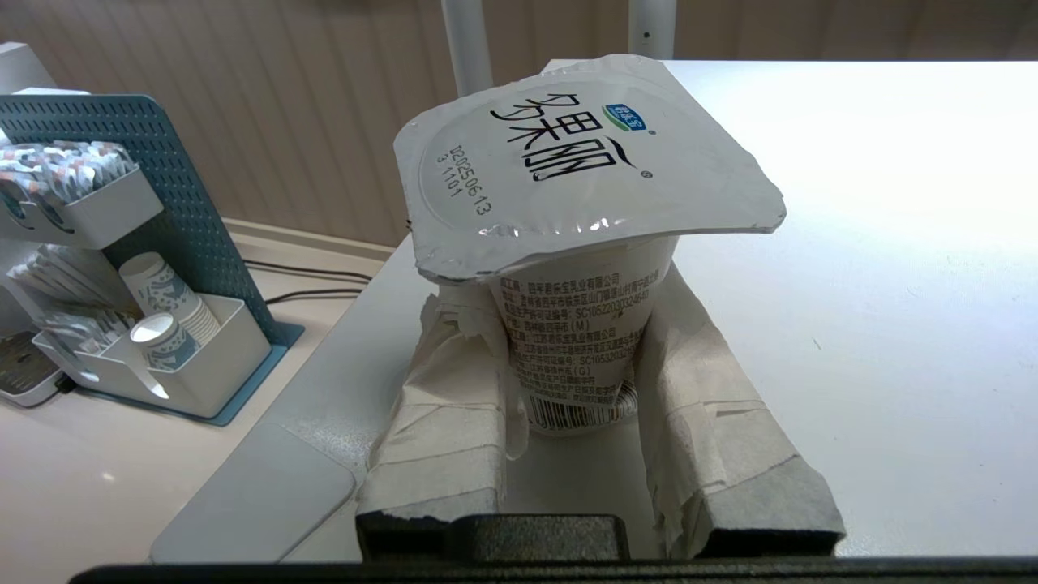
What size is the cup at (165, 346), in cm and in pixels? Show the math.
Physical size: about 7.9 cm
Endpoints: (141, 320), (183, 364)
Size in pixels = sqrt((183 - 141)^2 + (364 - 320)^2) = 61 px
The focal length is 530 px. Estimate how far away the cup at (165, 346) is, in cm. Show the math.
Distance from the camera = focal length * physical size / size in pixels = 530 * 7.9 / 61 = 68.6 cm
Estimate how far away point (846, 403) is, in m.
0.13
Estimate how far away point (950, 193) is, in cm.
18.1
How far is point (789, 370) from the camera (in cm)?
14.2
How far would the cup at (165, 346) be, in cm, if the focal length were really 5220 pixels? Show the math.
Distance from the camera = focal length * physical size / size in pixels = 5220 * 7.9 / 61 = 676.0 cm
